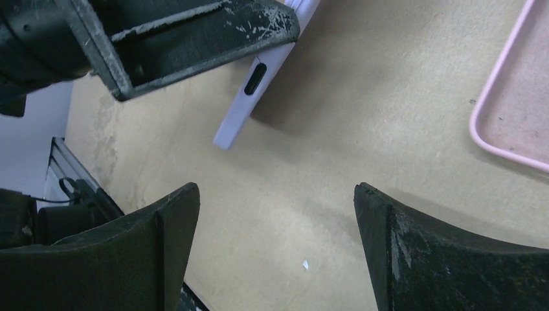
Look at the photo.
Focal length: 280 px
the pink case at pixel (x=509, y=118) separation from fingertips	4.5 inches
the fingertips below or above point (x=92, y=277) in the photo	above
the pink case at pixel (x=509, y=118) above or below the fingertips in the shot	above
